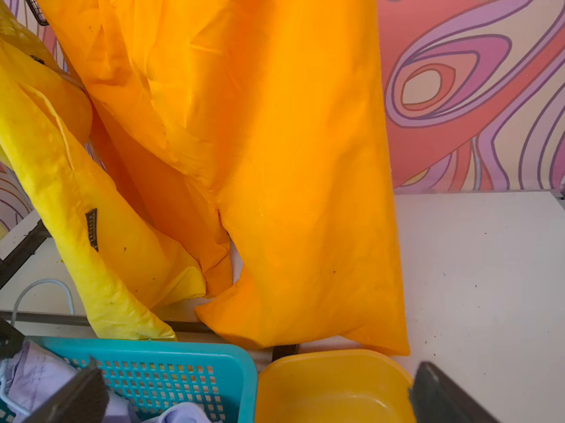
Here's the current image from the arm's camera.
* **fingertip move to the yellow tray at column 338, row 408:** right by 8.4 cm, down by 26.0 cm, forward by 15.5 cm
